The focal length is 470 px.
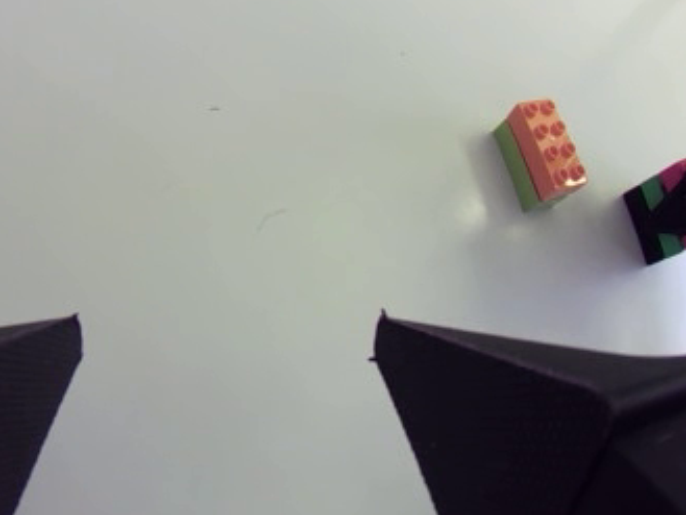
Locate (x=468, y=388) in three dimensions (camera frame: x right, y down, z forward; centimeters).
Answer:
(2.3, 2.3, 8.1)

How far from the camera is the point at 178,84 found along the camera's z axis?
10.72 inches

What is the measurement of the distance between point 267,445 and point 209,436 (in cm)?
3.1

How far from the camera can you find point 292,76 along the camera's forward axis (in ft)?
0.966

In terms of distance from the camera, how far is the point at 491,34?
35.5 centimetres

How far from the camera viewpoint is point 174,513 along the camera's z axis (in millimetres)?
214

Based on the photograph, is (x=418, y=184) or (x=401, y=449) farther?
(x=418, y=184)

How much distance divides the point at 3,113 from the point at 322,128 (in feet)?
0.691

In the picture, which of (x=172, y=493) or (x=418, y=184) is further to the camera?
(x=418, y=184)

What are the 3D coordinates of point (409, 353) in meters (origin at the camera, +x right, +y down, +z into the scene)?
(0.015, 0.021, 0.102)

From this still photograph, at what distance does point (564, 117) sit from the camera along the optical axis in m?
0.351

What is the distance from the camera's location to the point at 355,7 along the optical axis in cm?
32.5

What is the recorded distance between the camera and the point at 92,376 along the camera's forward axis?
8.66 inches

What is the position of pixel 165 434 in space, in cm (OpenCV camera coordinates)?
(-8.7, 9.5, 22.3)

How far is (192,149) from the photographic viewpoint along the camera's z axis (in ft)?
0.868

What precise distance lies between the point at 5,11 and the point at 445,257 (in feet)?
1.189

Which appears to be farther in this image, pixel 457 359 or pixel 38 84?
pixel 38 84

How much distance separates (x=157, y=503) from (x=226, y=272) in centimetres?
13.4

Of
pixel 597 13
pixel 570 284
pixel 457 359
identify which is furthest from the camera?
pixel 597 13

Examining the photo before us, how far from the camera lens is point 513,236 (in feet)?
1.008

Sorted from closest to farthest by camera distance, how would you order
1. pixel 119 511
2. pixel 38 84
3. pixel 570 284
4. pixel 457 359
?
pixel 457 359, pixel 119 511, pixel 38 84, pixel 570 284

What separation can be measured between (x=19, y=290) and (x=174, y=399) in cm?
10.6

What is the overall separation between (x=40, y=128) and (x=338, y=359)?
228 mm
